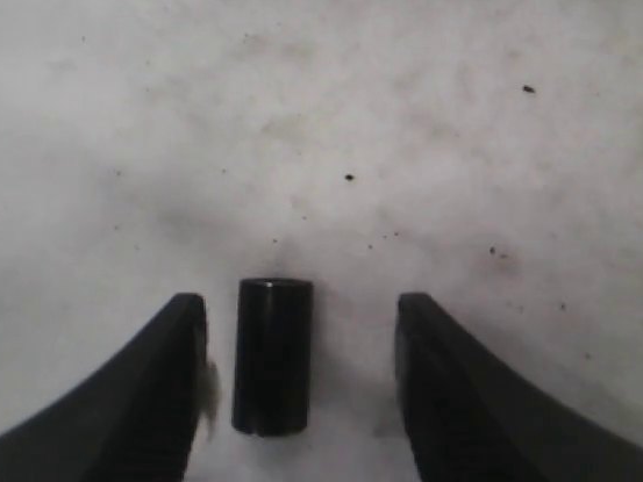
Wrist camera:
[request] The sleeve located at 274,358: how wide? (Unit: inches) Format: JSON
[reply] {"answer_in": 0.7}
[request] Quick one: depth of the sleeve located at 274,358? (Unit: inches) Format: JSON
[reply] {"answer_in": 5.0}
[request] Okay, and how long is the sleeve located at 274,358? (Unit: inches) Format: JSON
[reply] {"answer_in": 1.4}
